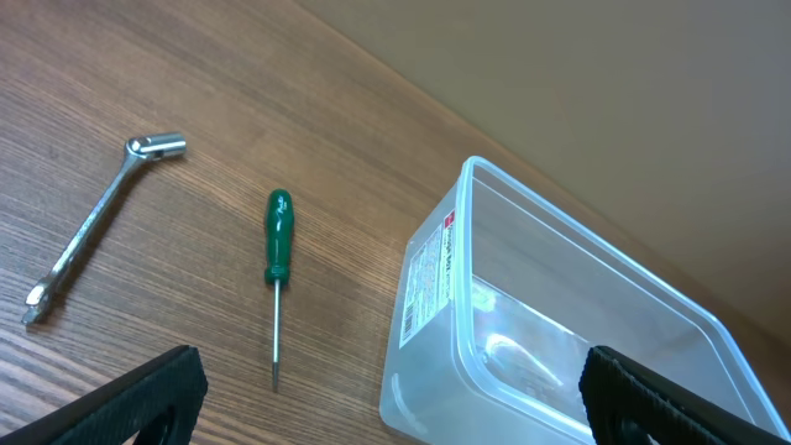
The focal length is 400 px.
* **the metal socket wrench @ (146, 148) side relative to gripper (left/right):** left
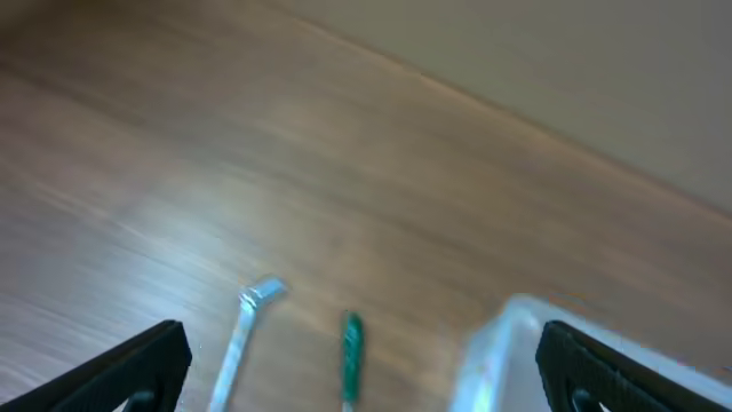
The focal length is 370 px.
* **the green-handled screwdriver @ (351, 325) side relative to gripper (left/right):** left
